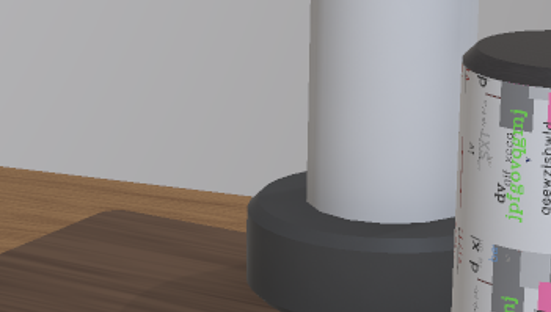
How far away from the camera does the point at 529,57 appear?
567 millimetres

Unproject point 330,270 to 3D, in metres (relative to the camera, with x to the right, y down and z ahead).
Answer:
(0.019, 0.040, 0.689)

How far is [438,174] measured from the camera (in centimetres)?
70.3

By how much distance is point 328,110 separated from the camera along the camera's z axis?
70.3cm

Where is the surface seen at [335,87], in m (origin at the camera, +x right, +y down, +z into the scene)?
(0.021, -0.025, 0.699)

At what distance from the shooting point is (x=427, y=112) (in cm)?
69.3

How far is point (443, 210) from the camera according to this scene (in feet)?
2.322

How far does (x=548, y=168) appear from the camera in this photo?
0.556 meters

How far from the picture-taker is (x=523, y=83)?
554 mm

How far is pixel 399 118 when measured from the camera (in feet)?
2.272

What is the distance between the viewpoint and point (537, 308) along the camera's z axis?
1.863 ft
